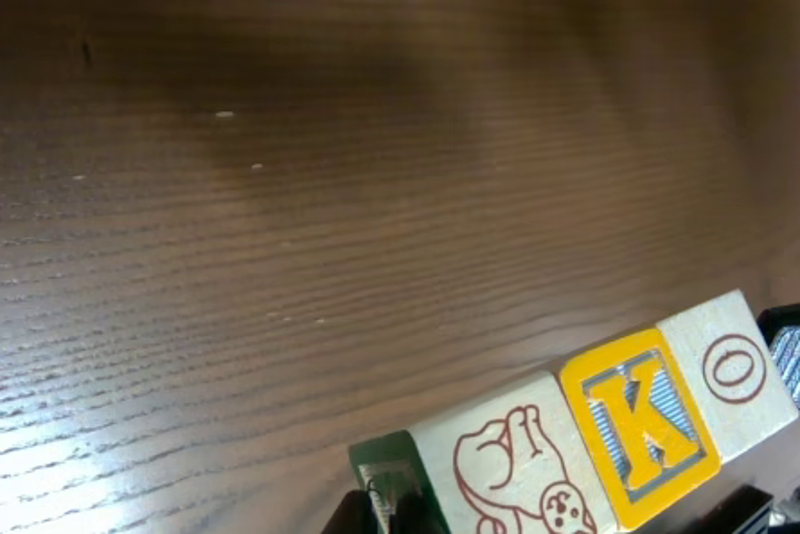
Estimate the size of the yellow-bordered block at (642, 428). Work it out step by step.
True size ≈ 3.0 cm
Edges: (607, 344), (673, 500)
Size in pixels = √((673 − 607)² + (500 − 344)²) = 169 px
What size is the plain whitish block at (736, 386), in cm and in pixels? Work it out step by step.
True size ≈ 2.9 cm
Edges: (698, 305), (762, 440)
Size in pixels = √((762 − 698)² + (440 − 305)²) = 149 px
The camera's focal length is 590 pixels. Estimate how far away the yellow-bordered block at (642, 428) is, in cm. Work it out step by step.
Distance = focal length × true size ÷ size in pixels = 590 × 3.0 ÷ 169 = 10.5 cm
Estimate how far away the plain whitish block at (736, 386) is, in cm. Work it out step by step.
Distance = focal length × true size ÷ size in pixels = 590 × 2.9 ÷ 149 = 11.5 cm
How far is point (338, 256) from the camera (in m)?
0.20
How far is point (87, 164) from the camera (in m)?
0.15
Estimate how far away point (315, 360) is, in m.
0.21
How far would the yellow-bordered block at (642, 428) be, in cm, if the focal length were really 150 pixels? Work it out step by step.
Distance = focal length × true size ÷ size in pixels = 150 × 3.0 ÷ 169 = 2.7 cm
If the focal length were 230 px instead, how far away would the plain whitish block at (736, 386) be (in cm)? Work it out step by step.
Distance = focal length × true size ÷ size in pixels = 230 × 2.9 ÷ 149 = 4.5 cm
